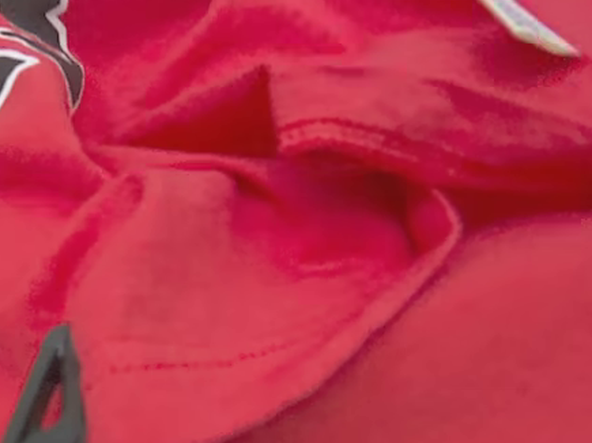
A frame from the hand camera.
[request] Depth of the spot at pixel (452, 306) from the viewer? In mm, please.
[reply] About 140 mm.
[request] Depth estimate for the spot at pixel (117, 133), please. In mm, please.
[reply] About 194 mm.
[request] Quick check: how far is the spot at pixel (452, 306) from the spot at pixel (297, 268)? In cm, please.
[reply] About 3.1 cm.
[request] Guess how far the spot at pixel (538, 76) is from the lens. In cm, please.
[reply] About 19.1 cm.
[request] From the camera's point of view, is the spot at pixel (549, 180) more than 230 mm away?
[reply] Nope.
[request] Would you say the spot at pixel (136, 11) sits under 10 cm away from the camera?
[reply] Nope.
